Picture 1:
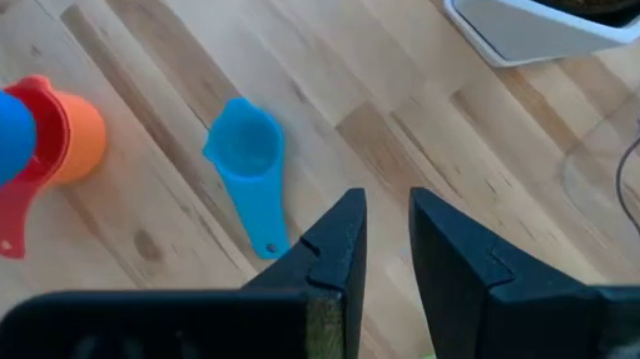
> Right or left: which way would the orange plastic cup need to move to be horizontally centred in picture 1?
Right
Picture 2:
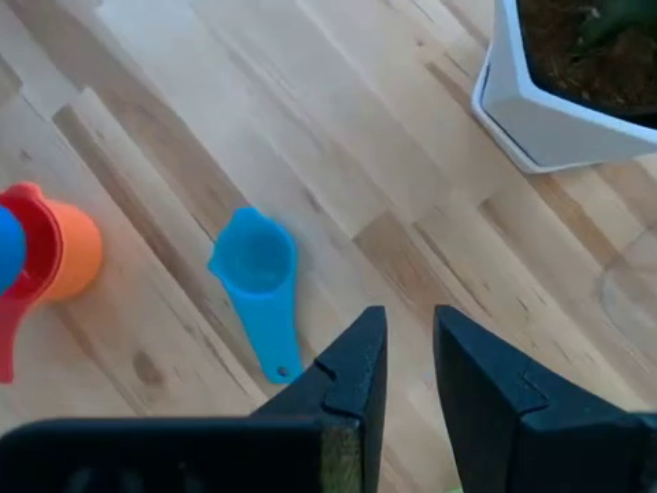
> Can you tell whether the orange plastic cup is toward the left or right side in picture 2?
Left
